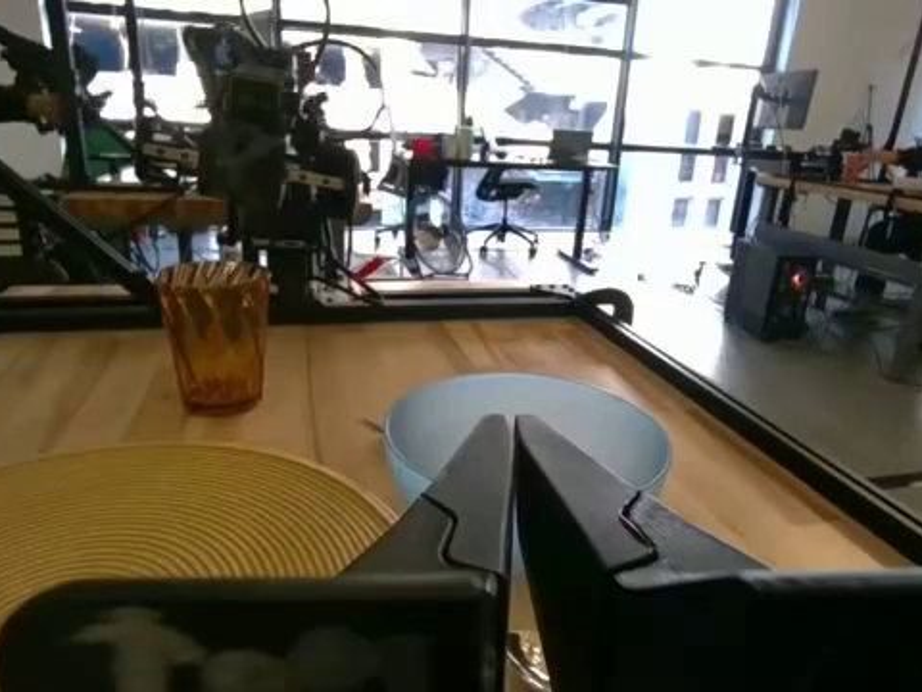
If the hand sits mid-frame, which side of it, right or left, has more room to spare because of the blue bowl seen at (607,425)?

left

Hit the round placemat seen at (175,510) from its right side, as seen in the image: would it move toward the picture's middle?

no

If you cut the picture in two and binned the half without the part of the blue bowl seen at (607,425), which half, left or right, did you bin?

left

